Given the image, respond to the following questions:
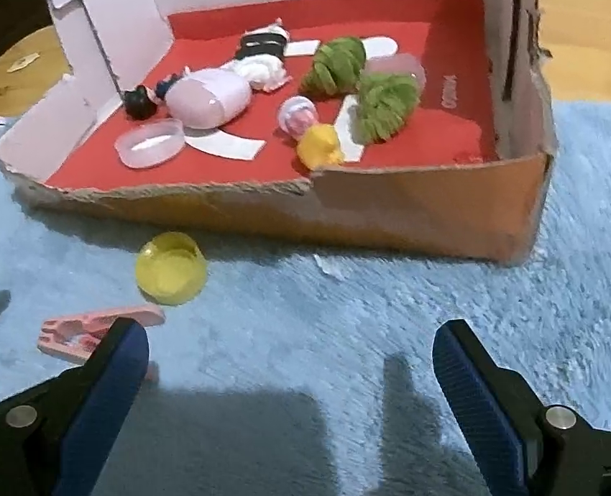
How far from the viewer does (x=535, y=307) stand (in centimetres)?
14.7

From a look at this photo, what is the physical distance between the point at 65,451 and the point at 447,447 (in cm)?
11.0

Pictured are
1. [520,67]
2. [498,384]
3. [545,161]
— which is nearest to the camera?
[498,384]

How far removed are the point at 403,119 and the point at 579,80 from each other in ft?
0.461

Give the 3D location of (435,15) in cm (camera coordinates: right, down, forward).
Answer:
(9.3, -16.1, 27.2)

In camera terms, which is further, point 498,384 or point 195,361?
point 195,361

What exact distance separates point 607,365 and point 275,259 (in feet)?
0.448

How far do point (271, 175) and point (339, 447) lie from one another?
0.128 m

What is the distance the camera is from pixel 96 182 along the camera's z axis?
0.762 feet

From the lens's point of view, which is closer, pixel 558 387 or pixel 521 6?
pixel 558 387

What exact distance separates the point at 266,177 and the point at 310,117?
36 mm

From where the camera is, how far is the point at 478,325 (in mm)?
149

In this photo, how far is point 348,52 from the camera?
236 mm

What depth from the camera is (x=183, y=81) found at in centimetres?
24.3

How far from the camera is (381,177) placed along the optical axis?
125 mm

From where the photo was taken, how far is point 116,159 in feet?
0.800

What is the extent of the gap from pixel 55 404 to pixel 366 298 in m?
0.117

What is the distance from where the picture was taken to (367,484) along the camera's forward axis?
0.408 ft

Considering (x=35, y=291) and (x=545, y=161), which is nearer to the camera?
(x=545, y=161)

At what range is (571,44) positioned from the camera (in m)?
0.260

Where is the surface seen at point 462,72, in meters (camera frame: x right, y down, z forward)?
(0.095, -0.103, 0.238)

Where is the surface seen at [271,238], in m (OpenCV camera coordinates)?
(-0.014, -0.004, 0.186)

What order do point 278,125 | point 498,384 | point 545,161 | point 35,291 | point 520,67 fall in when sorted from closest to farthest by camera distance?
point 498,384 → point 545,161 → point 520,67 → point 35,291 → point 278,125
